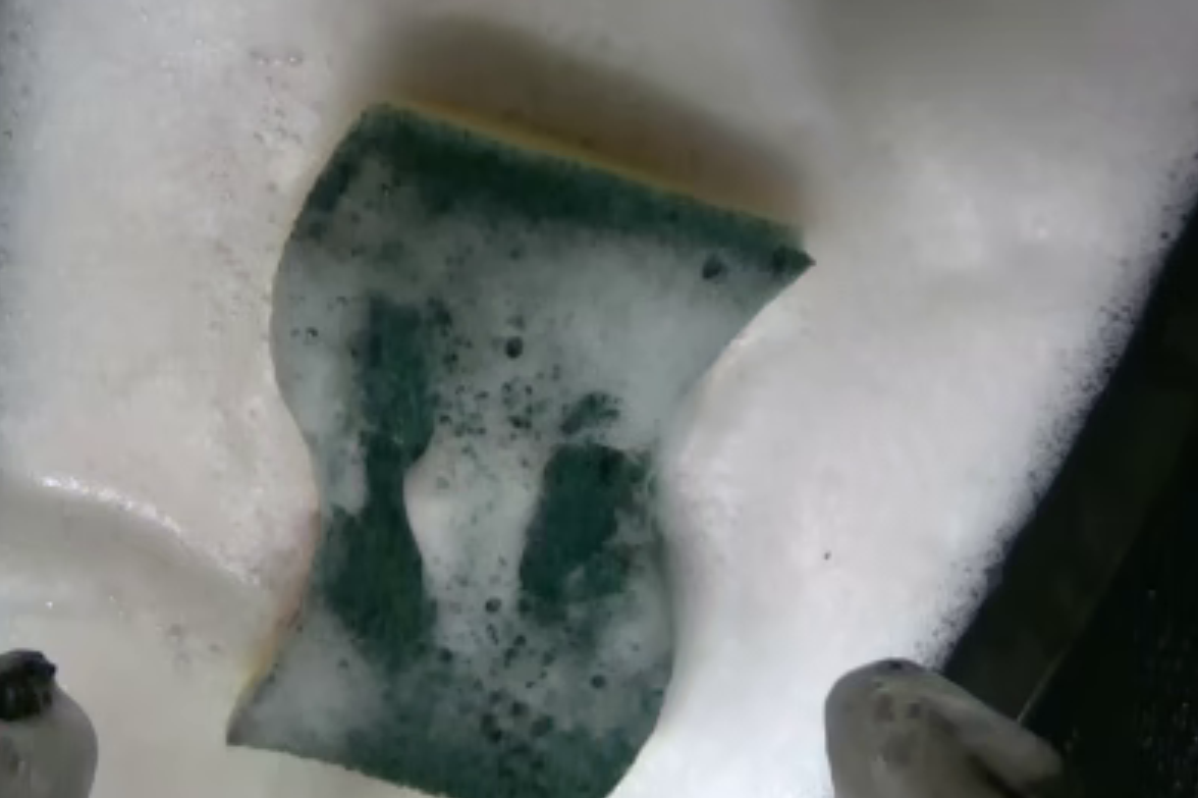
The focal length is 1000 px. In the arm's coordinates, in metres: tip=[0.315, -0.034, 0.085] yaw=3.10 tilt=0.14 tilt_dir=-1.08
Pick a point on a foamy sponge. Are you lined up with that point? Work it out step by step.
Foamy sponge: pixel (514, 295)
Where the gripper would land: (480, 448)
Offset right in the picture ≈ 0.004 m
Offset up in the picture ≈ 0.024 m
Picture right, in the arm's axes = (cos(yaw), sin(yaw)) = (cos(3.10), sin(3.10)) = (-0.999, 0.042)
Picture up, in the arm's axes = (-sin(yaw), cos(yaw)) = (-0.042, -0.999)
Move = offset right × picture right + offset up × picture up = 0.004 × (-0.999, 0.042) + 0.024 × (-0.042, -0.999) = (-0.005, -0.024) m
Target = tip + move = (0.315, -0.034) + (-0.005, -0.024) = (0.310, -0.058) m
Distance to move = √((-0.005)² + (-0.024)²) = 0.025 m
Lined up (within 0.02 m)? 0.025 ≥ 0.02, so no
